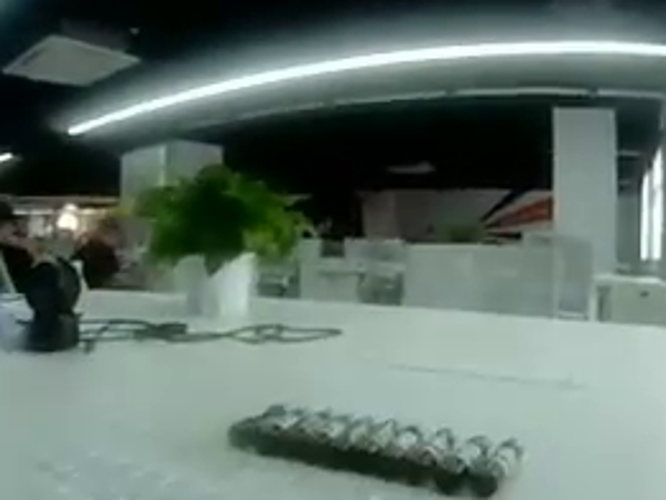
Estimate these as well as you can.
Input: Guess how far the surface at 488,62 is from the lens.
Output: 181.8 in.
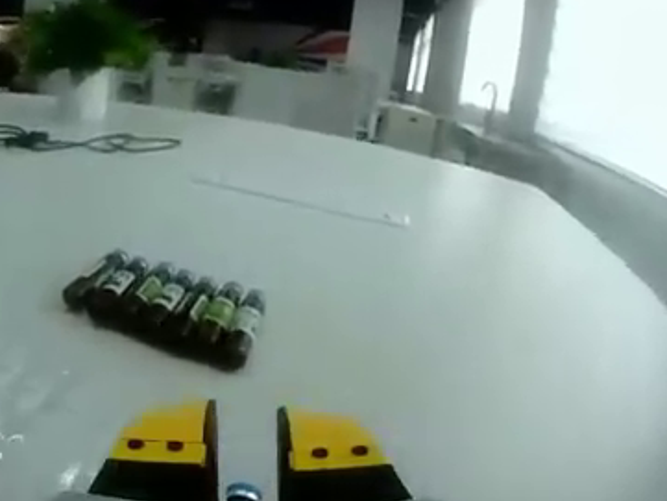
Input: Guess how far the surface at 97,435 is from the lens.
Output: 6.0 in.
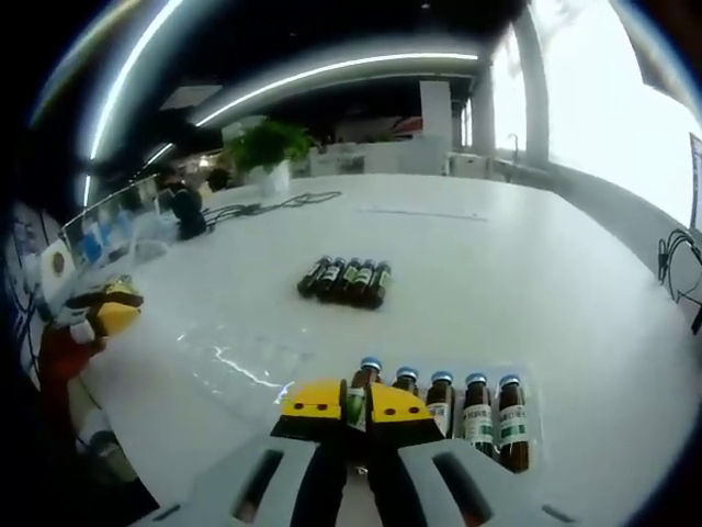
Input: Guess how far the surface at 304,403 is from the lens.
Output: 3.2 in.
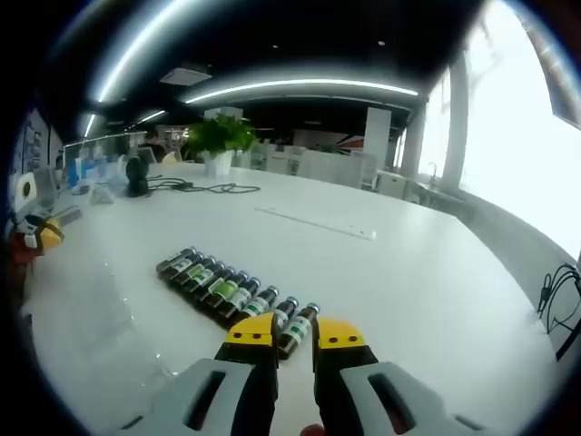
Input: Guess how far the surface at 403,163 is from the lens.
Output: 172.5 in.
